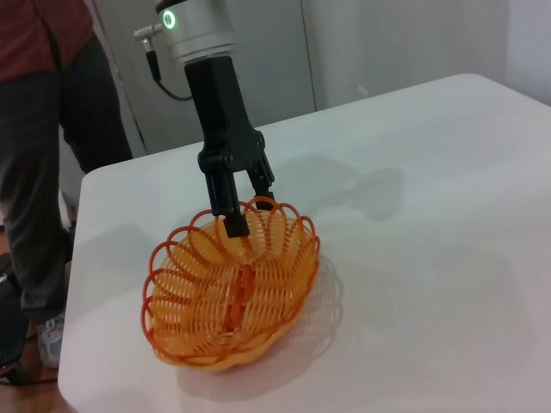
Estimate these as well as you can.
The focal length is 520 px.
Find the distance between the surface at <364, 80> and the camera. 1403 millimetres.
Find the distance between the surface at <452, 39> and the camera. 963 millimetres.
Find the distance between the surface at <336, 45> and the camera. 1523 millimetres.
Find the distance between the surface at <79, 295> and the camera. 493 millimetres.
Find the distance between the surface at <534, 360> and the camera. 367 millimetres.
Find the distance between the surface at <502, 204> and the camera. 530 millimetres.
